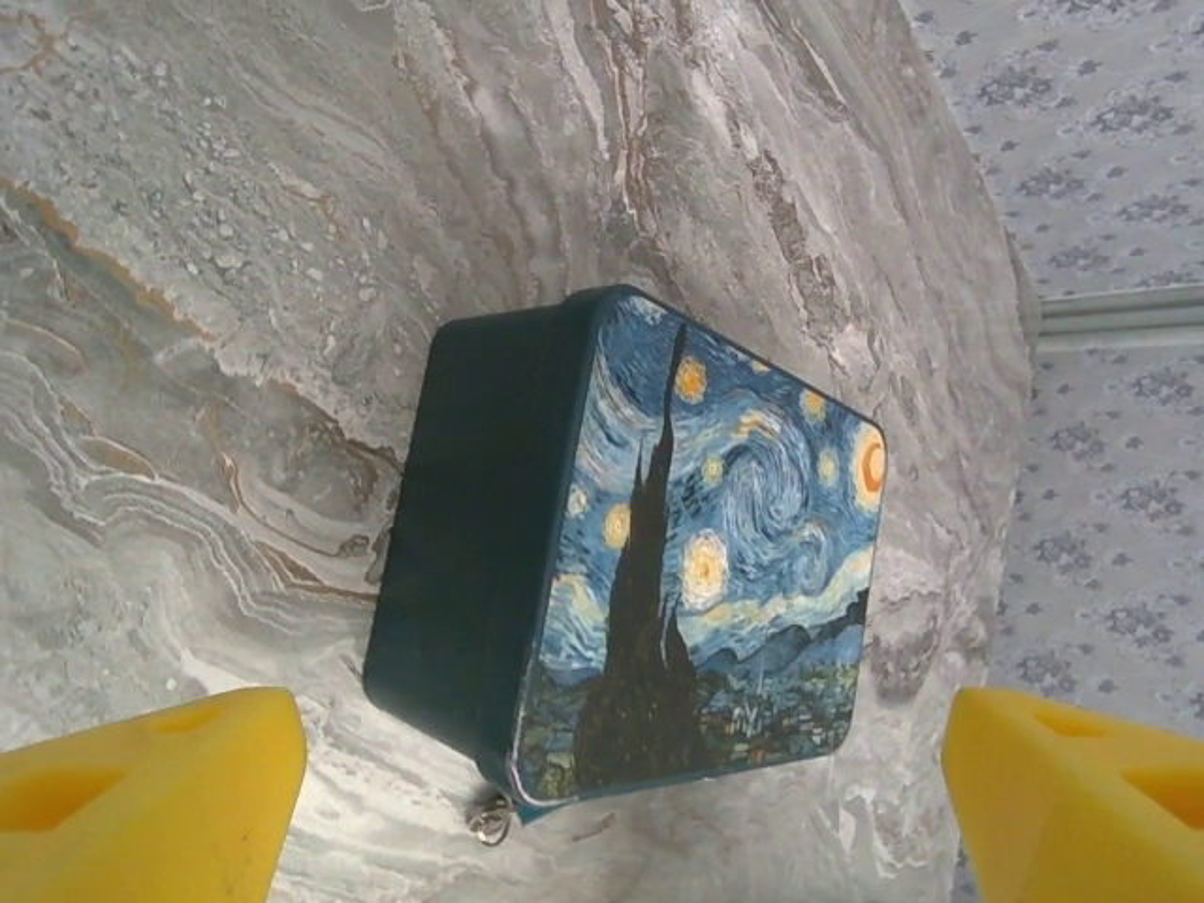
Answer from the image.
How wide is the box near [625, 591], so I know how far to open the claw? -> about 5.0 in
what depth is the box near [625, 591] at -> about 7.5 in
